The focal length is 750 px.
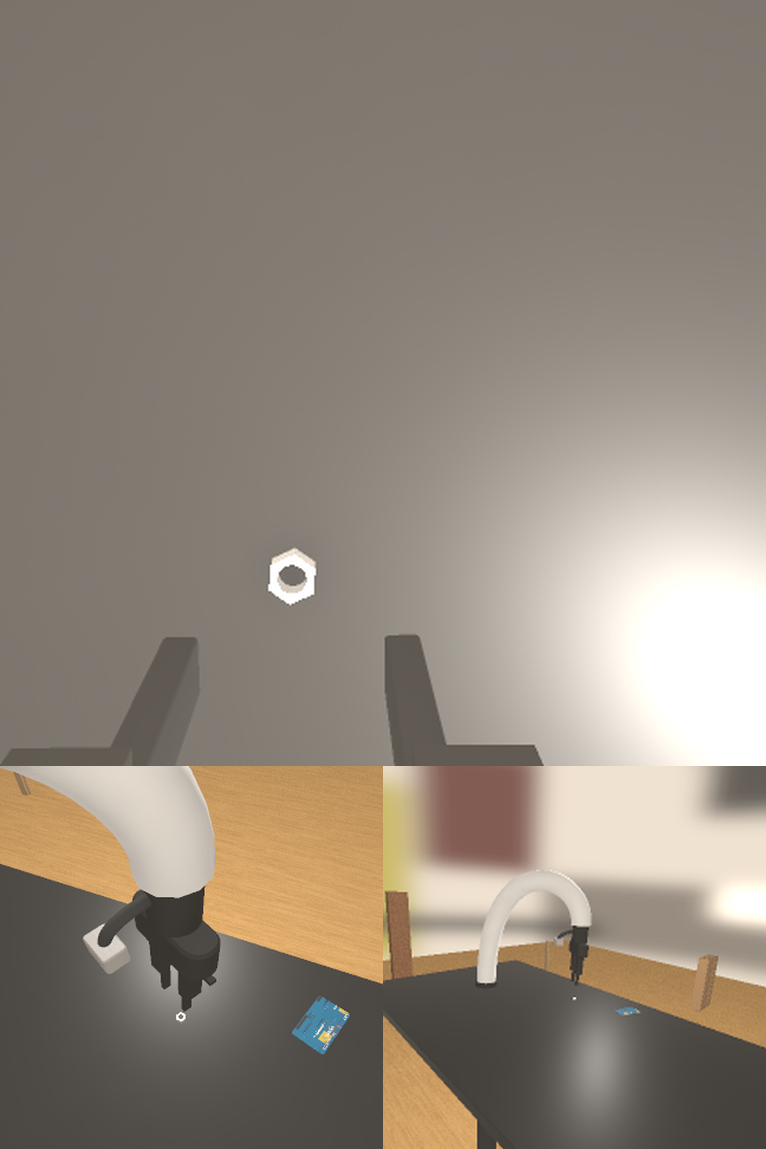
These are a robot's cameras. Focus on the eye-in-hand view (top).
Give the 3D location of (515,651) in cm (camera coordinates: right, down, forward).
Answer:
(3.9, 8.1, 23.1)

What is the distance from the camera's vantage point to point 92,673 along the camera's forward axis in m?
0.222

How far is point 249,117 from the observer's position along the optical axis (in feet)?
0.697

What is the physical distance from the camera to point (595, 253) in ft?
0.733

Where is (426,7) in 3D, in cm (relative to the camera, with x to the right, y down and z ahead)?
(1.2, -10.6, 21.4)

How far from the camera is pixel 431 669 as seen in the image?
23.0 centimetres

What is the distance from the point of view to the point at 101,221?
0.211 m

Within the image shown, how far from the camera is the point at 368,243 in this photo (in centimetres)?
21.8

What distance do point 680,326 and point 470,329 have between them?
0.201ft

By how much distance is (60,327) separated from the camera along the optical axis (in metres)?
0.213

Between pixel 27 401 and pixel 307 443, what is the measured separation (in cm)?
8.4

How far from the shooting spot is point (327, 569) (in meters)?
0.225

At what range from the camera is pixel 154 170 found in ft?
0.693

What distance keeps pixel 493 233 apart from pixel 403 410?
57 mm

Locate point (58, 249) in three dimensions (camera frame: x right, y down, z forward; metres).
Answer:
(-0.094, -0.039, 0.211)
